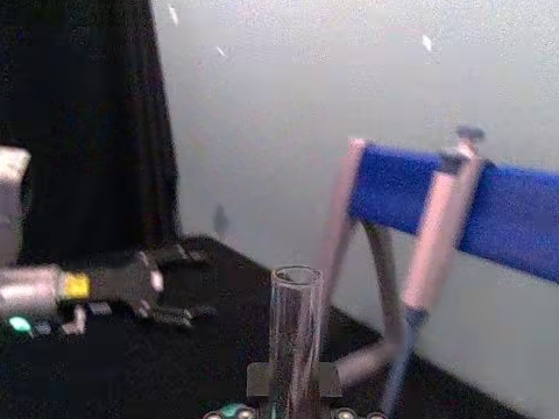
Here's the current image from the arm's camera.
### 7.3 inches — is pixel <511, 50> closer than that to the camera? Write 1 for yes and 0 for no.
0

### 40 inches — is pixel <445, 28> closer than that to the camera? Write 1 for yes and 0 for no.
1

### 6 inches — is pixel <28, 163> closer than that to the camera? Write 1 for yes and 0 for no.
0

